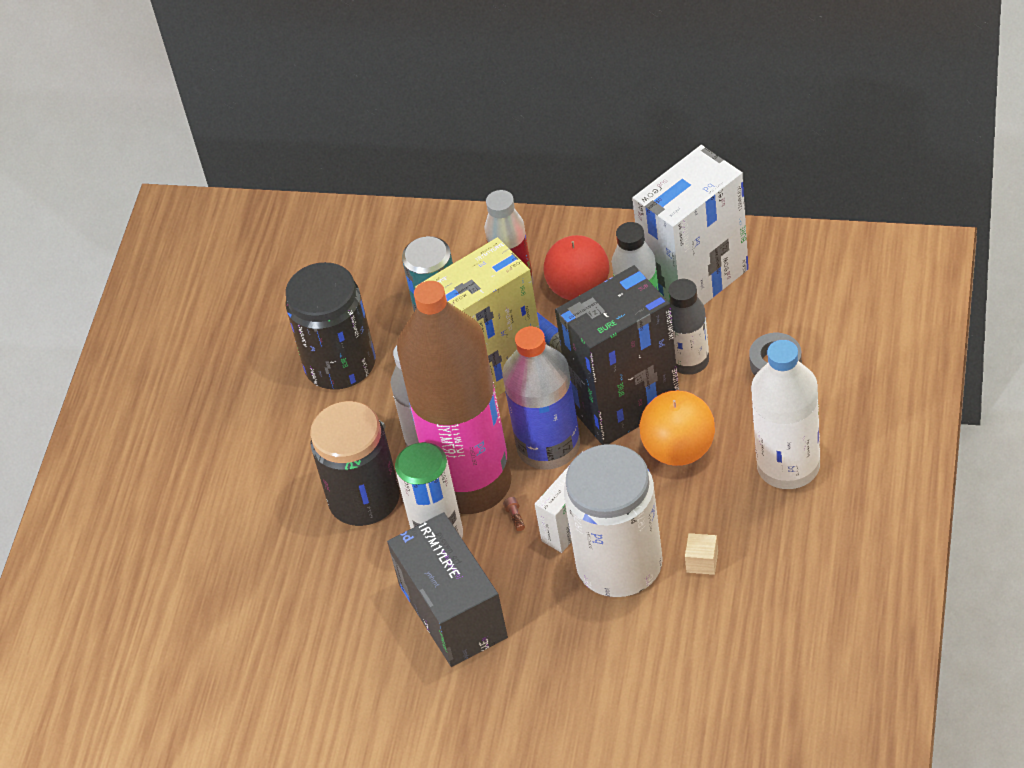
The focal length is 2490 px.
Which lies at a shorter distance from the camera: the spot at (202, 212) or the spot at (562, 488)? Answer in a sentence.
Between the spot at (202, 212) and the spot at (562, 488), the one that comes first in depth is the spot at (562, 488).
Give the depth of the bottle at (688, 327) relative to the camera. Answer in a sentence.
The camera is separated from the bottle at (688, 327) by 8.7 ft.
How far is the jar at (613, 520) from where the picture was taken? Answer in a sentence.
The distance from the camera to the jar at (613, 520) is 8.0 ft.
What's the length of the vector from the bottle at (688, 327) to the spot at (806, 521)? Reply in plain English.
Straight-line distance, the bottle at (688, 327) to the spot at (806, 521): 0.8 ft.
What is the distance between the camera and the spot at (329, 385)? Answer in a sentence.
The spot at (329, 385) lies at roughly 9.0 ft from the camera.
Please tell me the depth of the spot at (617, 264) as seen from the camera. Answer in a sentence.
Relative to the camera, the spot at (617, 264) sits at a depth of 8.8 ft.
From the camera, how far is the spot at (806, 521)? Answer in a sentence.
The spot at (806, 521) appears at a camera distance of 8.5 ft.
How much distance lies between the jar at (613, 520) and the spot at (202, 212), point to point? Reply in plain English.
Straight-line distance, the jar at (613, 520) to the spot at (202, 212): 2.5 ft.
